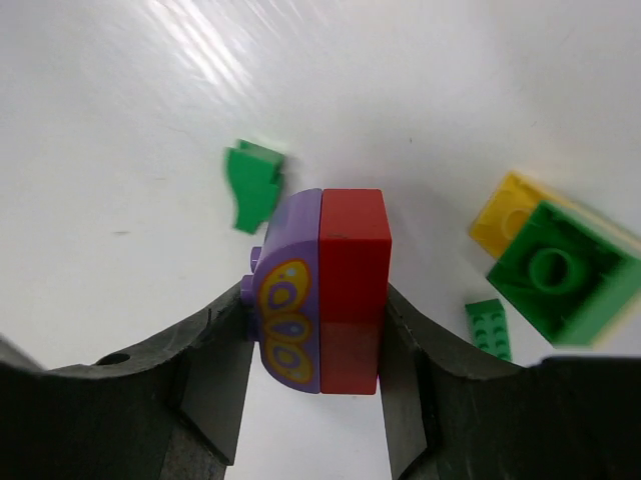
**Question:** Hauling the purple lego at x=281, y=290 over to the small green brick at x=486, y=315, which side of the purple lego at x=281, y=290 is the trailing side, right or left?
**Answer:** left

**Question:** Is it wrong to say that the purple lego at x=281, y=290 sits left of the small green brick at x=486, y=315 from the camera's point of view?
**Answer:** no

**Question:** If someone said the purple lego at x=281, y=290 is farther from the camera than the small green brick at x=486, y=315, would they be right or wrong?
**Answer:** wrong

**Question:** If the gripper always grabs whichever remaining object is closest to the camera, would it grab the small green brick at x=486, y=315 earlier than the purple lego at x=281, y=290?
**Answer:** no

